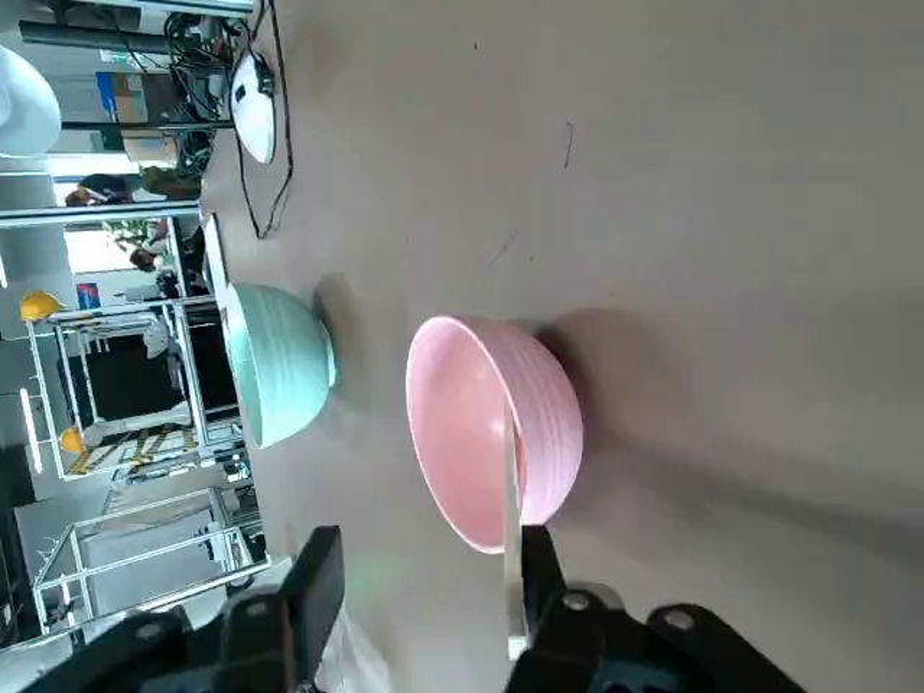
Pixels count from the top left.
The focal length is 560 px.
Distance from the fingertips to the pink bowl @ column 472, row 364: 17.2 cm.
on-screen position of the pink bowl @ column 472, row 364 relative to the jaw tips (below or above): Above.
